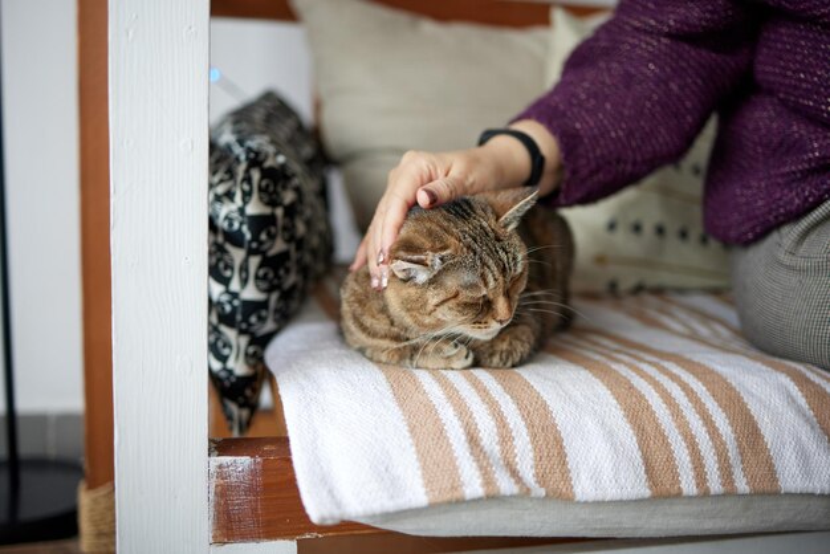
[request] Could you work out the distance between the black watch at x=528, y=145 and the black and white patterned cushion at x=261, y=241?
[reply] about 29.8 cm
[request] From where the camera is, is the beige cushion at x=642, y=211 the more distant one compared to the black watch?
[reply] yes
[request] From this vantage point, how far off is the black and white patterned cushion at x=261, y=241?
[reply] about 116.6 cm
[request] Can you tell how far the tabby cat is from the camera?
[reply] about 106.7 cm
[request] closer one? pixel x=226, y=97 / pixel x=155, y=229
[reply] pixel x=155, y=229
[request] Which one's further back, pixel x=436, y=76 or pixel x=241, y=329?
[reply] pixel x=436, y=76
